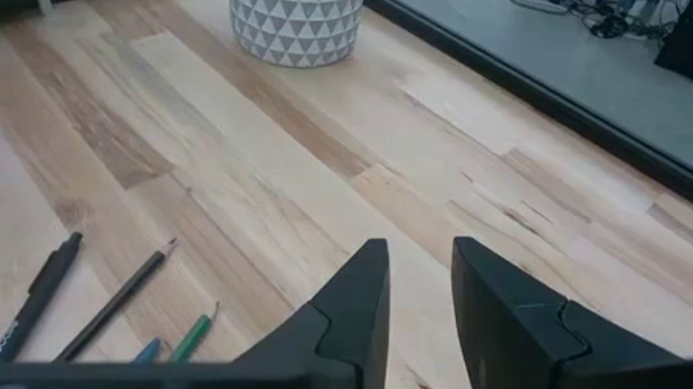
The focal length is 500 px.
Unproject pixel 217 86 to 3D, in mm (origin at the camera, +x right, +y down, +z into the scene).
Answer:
(-117, -100, 462)

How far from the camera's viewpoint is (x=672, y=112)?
217.2 cm

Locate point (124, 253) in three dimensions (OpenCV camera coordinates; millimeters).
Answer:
(-139, 37, 325)

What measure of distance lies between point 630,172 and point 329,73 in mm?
298

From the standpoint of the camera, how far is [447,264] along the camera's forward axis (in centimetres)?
34.7

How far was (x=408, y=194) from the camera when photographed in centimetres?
39.1

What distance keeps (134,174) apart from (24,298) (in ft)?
0.36

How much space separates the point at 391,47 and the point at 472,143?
0.17m

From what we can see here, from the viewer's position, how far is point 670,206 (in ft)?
1.36

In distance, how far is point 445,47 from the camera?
0.56 meters

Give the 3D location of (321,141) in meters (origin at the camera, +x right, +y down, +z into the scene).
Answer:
(-0.020, -0.045, 0.424)

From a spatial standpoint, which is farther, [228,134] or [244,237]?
[228,134]

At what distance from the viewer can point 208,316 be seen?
30.2 centimetres

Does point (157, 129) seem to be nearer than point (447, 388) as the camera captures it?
No

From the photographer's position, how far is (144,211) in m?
0.35

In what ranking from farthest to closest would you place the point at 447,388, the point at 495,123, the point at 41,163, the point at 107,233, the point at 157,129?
the point at 495,123 > the point at 157,129 > the point at 41,163 > the point at 107,233 > the point at 447,388

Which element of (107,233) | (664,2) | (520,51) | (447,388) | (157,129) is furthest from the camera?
(664,2)

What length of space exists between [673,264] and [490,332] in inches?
14.33

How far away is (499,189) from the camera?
0.41 m

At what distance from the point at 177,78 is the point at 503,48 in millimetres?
2266

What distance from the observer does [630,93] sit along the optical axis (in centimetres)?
225.5

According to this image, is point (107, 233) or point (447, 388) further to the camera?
point (107, 233)

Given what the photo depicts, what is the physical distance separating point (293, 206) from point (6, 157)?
21.0 cm
